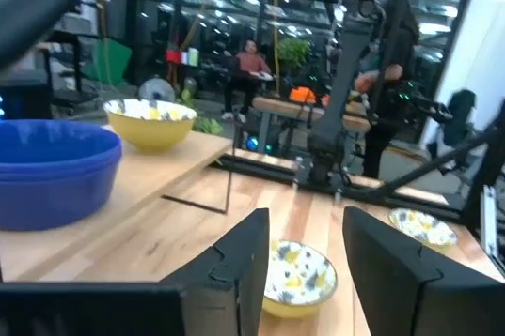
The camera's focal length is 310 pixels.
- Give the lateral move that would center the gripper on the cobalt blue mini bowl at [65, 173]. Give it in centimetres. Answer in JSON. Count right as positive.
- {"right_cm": -16.9}
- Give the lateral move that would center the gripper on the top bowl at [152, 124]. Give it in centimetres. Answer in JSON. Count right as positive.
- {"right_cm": -17.2}
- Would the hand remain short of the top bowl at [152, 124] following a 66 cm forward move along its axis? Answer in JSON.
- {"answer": false}
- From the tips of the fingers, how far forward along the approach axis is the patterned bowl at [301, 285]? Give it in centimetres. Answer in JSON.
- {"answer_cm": 24.9}
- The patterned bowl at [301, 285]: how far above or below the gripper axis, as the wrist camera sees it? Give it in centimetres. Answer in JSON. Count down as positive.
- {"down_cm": 24.3}
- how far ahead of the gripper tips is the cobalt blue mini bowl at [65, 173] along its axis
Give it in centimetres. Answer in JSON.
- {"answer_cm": 11.0}
